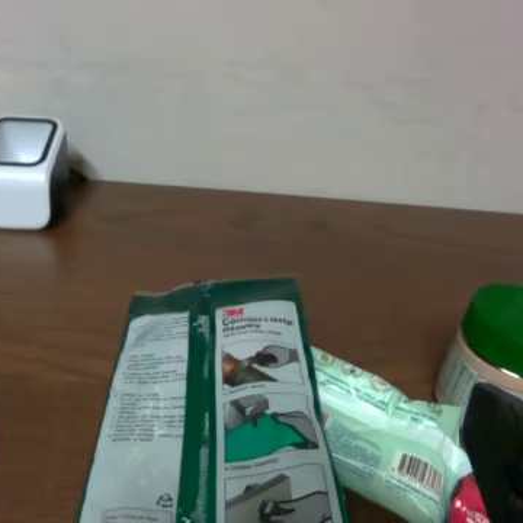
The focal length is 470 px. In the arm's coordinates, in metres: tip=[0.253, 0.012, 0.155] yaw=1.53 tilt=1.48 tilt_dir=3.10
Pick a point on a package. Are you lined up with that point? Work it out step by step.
Package: pixel (211, 400)
Where the gripper would land, going straight down: below the picture
Offset right in the picture ≈ 0.001 m
Offset up in the picture ≈ 0.140 m
Picture right, in the arm's axes = (cos(yaw), sin(yaw)) = (cos(1.53), sin(1.53)) = (0.041, 0.999)
Picture up, in the arm's axes = (-sin(yaw), cos(yaw)) = (-0.999, 0.041)
Move = offset right · picture right + offset up · picture up = 0.001 · (0.041, 0.999) + 0.140 · (-0.999, 0.041) = (-0.140, 0.007) m
Target = tip + move = (0.253, 0.012) + (-0.140, 0.007) = (0.113, 0.019) m
Length of the move = √((-0.140)² + 0.007²) = 0.140 m
Lined up (within 0.02 m)? 0.140 ≥ 0.02, so no
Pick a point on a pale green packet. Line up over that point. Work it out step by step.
Pale green packet: pixel (397, 438)
Where the gripper would land, going straight down: below the picture
Offset right in the picture ≈ 0.108 m
Offset up in the picture ≈ 0.119 m
Picture right, in the arm's axes = (cos(yaw), sin(yaw)) = (cos(1.53), sin(1.53)) = (0.041, 0.999)
Picture up, in the arm's axes = (-sin(yaw), cos(yaw)) = (-0.999, 0.041)
Move = offset right · picture right + offset up · picture up = 0.108 · (0.041, 0.999) + 0.119 · (-0.999, 0.041) = (-0.114, 0.113) m
Target = tip + move = (0.253, 0.012) + (-0.114, 0.113) = (0.139, 0.125) m
Length of the move = √((-0.114)² + 0.113²) = 0.161 m
Lined up before the move (within 0.02 m)? 0.161 ≥ 0.02, so no
